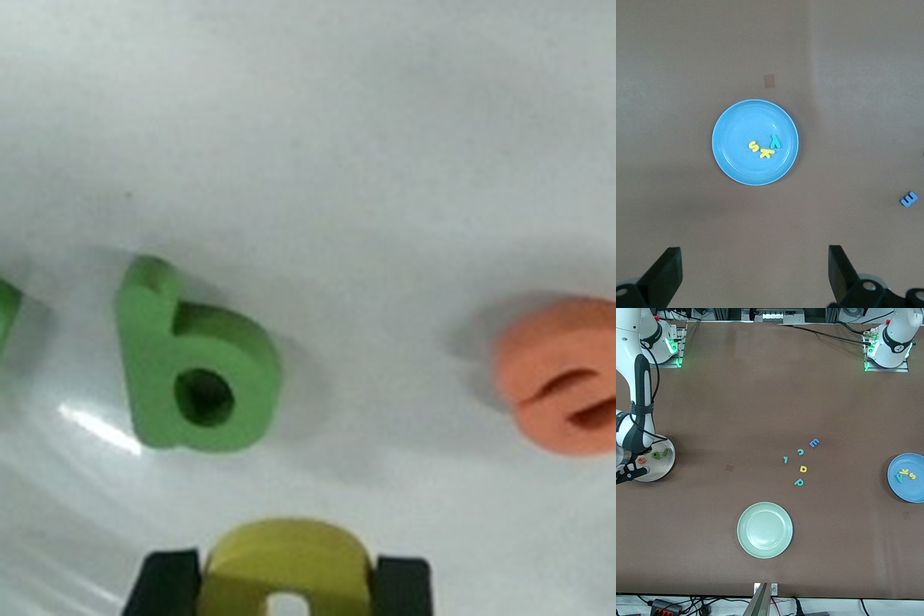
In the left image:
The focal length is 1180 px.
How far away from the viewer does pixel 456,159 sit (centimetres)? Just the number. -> 17.3
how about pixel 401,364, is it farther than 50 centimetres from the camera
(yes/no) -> No
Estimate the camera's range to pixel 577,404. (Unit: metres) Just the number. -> 0.186
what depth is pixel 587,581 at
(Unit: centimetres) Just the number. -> 21.1
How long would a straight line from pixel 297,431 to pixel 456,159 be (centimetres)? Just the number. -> 5.9
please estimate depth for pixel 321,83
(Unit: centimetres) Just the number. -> 17.0
